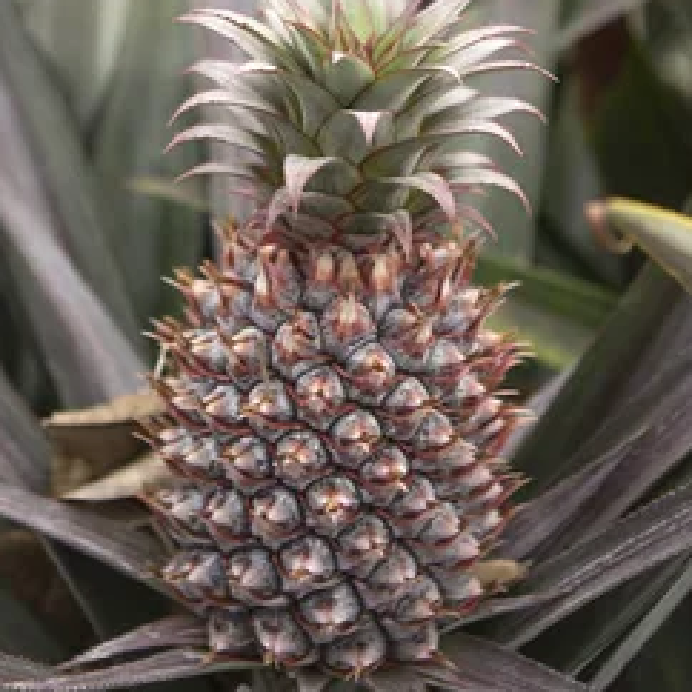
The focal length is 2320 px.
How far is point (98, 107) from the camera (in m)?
0.945
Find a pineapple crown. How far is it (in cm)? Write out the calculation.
Position in the image: (356, 107)
Opposite edges: (195, 92), (530, 112)
Size in pixels = √((530 − 195)² + (112 − 92)²) = 336 px
Physical size ≈ 9.8 cm
Depth = focal length × physical size / size in pixels = 2320 × 9.8 / 336 = 67.7 cm
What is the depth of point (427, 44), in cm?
66.3
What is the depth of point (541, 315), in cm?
84.6
